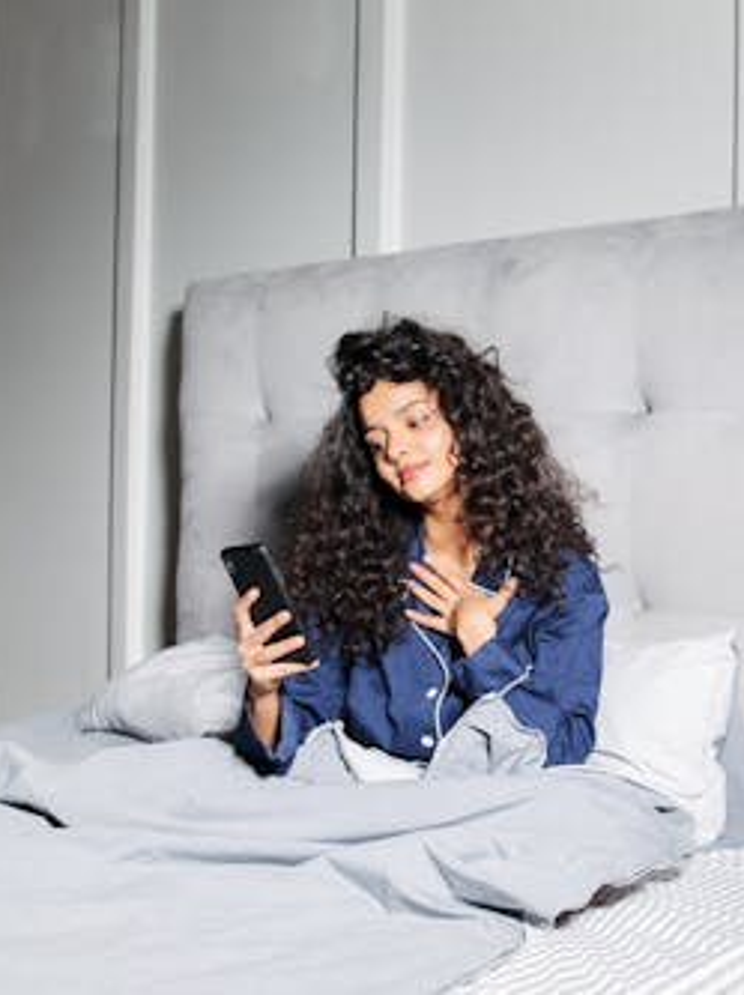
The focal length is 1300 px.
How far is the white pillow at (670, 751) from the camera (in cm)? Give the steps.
Opposite edges: (712, 632), (697, 846)
Physical size ~ 28.6 cm
Size in the image = sqrt((712 - 697)**2 + (846 - 632)**2) = 215 px
Depth = focal length * physical size / size in the image = 1300 * 28.6 / 215 = 172.9 cm
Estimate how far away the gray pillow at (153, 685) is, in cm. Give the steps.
Opposite edges: (79, 713), (243, 698)
Physical size ~ 26.6 cm
Size in the image = sqrt((243 - 79)**2 + (713 - 698)**2) = 165 px
Depth = focal length * physical size / size in the image = 1300 * 26.6 / 165 = 209.6 cm
